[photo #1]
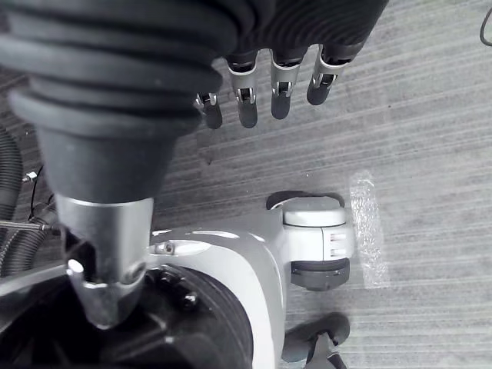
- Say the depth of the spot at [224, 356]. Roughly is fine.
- Roughly 107 millimeters
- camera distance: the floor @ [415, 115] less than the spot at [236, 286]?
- No
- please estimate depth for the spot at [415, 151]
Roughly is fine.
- Roughly 560 millimeters
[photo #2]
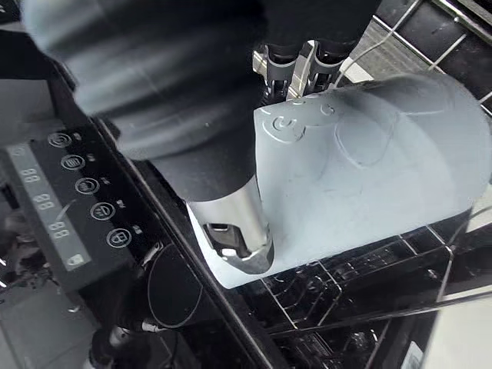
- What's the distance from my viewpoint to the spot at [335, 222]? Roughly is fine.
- Roughly 96 millimeters
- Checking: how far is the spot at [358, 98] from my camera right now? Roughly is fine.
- Roughly 100 millimeters
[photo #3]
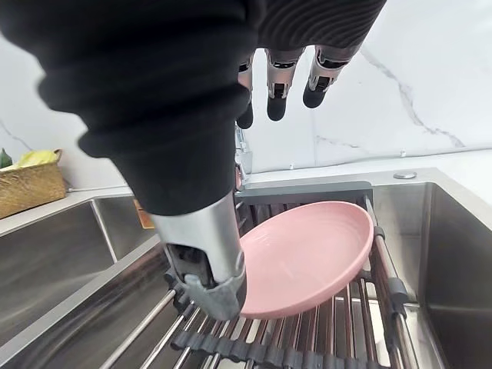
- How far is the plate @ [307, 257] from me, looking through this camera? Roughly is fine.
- Roughly 258 millimeters
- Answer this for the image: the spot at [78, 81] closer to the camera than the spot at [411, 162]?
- Yes
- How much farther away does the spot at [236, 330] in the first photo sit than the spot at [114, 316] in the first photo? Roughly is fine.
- Roughly 48 millimeters
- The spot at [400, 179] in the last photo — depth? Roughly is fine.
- Roughly 354 millimeters
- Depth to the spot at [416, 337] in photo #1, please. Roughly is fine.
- Roughly 528 millimeters
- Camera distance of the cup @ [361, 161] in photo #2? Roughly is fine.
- Roughly 95 millimeters
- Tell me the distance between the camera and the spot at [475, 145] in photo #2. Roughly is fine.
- Roughly 96 millimeters
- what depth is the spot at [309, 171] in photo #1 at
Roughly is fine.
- Roughly 607 millimeters
